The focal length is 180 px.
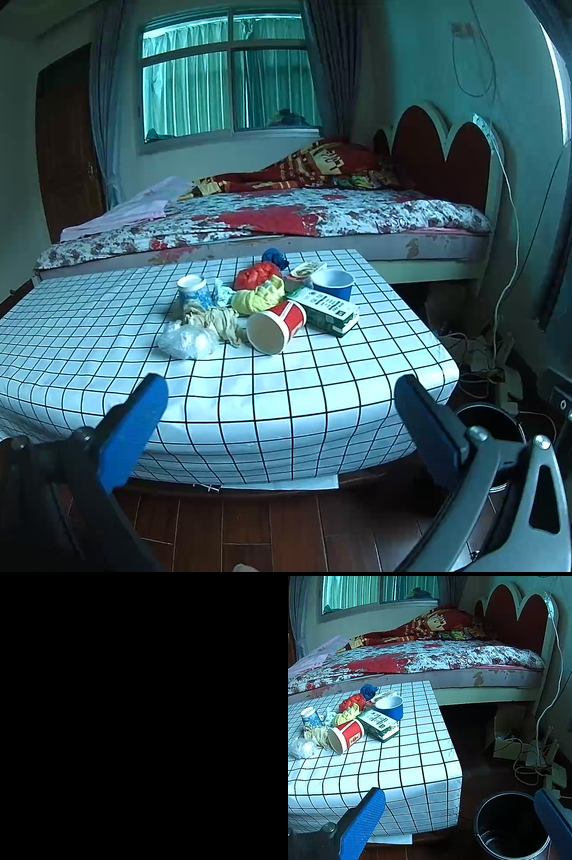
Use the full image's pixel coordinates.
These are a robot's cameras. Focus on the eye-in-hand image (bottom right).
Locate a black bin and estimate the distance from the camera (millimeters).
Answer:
(512,829), 531 millimeters

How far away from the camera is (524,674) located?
89.7 cm

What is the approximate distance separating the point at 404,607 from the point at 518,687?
5.662ft

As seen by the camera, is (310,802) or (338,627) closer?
(310,802)

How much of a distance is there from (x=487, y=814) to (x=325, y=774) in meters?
0.501

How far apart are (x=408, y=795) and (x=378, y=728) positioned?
0.173m

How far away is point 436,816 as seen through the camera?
1.346 feet

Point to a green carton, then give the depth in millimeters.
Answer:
[380,724], 437 millimeters

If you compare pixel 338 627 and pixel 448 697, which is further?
pixel 338 627

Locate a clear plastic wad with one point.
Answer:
(301, 747)

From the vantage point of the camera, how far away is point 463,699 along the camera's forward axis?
94.4cm

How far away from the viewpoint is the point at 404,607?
188.7cm

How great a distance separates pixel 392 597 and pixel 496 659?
1.818 meters

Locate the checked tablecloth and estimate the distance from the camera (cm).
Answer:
[404,767], 35.2 cm

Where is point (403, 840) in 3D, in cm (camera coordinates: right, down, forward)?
(-10.5, 40.2, 49.9)

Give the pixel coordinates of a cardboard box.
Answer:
(533, 759)

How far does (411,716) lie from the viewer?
0.526m

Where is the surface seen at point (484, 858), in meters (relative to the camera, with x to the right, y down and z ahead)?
(0.154, 0.437, 0.419)

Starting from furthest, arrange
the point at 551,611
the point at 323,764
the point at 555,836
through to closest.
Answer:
the point at 551,611, the point at 323,764, the point at 555,836

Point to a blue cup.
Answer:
(390,707)

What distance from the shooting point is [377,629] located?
6.351 ft

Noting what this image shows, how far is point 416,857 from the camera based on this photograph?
0.520m

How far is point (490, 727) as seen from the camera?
107.1cm
